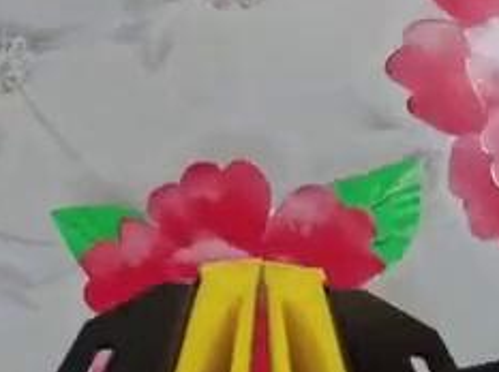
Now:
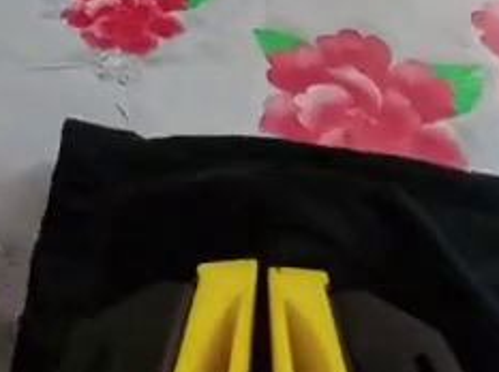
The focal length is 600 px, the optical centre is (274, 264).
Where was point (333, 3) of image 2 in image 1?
[169, 117]
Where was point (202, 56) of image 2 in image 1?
out of view
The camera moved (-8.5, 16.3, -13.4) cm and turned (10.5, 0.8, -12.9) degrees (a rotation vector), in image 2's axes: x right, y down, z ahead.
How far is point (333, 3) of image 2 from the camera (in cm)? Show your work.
Same point in image 1: (169, 117)
Lens distortion: too large to triangulate
Depth by eye ≈ 41.3 cm
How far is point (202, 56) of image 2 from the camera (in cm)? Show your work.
Same point in image 1: out of view, so can't triangulate
Depth by eye ≈ 37.2 cm
